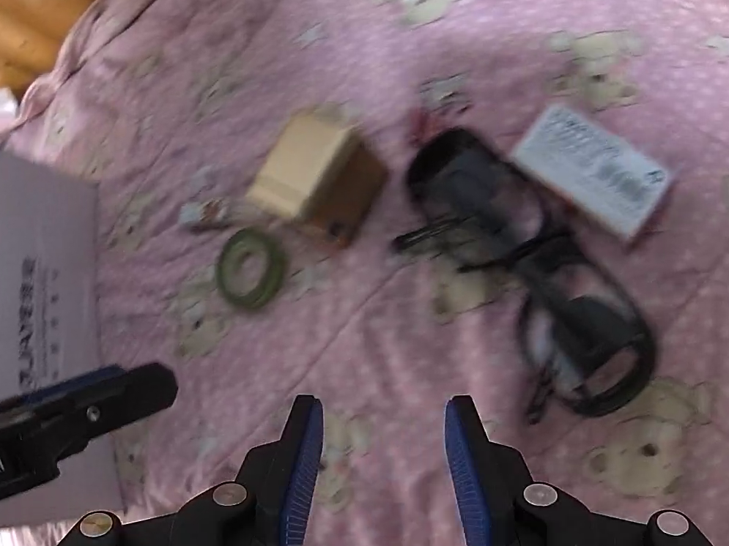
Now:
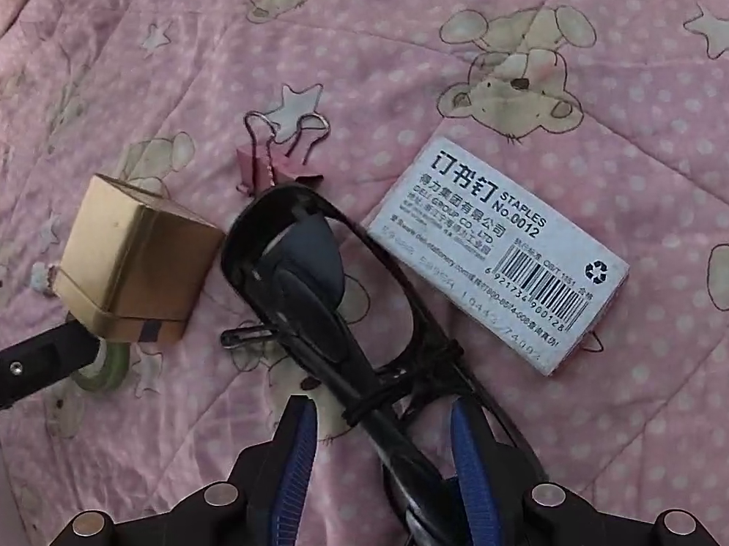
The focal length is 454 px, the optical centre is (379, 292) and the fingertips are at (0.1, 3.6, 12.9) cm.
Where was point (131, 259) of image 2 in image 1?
[332, 175]
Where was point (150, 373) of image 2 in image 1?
[313, 278]
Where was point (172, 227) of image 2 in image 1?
[365, 154]
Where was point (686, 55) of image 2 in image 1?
[703, 61]
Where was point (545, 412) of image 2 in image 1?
[629, 275]
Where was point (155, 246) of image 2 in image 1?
[348, 169]
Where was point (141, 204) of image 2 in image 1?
[349, 131]
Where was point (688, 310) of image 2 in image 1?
[715, 214]
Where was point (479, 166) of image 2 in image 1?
[579, 119]
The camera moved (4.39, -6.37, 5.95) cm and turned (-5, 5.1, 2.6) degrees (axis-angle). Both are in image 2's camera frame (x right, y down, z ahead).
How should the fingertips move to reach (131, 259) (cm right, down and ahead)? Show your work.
Same point in image 1: (332, 175)
Lens distortion: too large to triangulate
Estimated depth ≈ 13.9 cm
Right of the camera ≈ -8.5 cm
Down from the camera ≈ -1.1 cm
From the fingertips = (right, down, depth) - fingertips = (-8.5, -1.1, 13.9) - (0.1, 3.6, 12.9) = (-8.6, -4.7, 1.0) cm
Between the fingers? no
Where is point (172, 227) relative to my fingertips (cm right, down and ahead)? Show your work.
Same point in image 1: (365, 154)
Lens distortion: too large to triangulate
Estimated depth ≈ 14.8 cm
Right of the camera ≈ -7.3 cm
Down from the camera ≈ -2.3 cm
From the fingertips = (right, down, depth) - fingertips = (-7.3, -2.3, 14.8) - (0.1, 3.6, 12.9) = (-7.4, -5.9, 1.9) cm
Between the fingers? no
